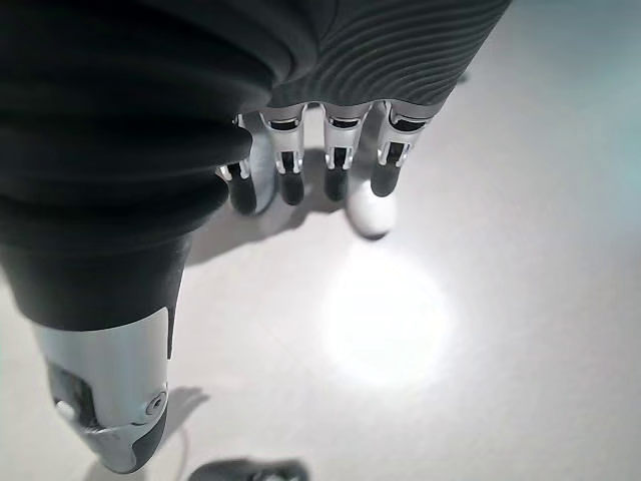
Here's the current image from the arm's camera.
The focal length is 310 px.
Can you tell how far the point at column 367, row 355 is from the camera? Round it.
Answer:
23 in
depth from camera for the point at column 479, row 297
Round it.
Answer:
24 in
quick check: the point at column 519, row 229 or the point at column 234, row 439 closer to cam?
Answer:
The point at column 234, row 439
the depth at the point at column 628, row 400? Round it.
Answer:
21 in
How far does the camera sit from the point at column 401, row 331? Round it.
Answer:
23 in
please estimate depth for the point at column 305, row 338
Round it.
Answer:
23 in
